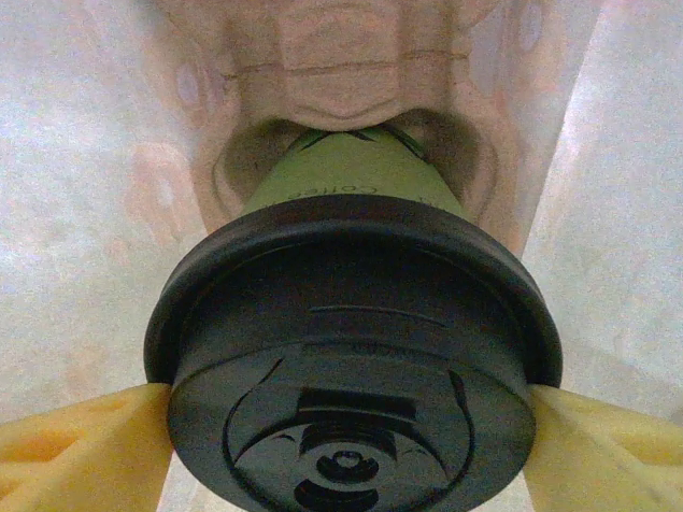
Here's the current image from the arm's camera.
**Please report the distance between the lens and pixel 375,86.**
about 12.5cm

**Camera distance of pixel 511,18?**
about 14.3cm

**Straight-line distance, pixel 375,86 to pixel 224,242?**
about 7.3cm

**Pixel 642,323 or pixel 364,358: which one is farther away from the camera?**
pixel 642,323

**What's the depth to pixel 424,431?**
about 7.9cm

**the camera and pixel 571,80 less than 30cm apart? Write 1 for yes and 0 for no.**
1

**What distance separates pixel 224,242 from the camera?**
about 8.1cm

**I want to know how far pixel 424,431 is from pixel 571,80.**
about 14.4cm

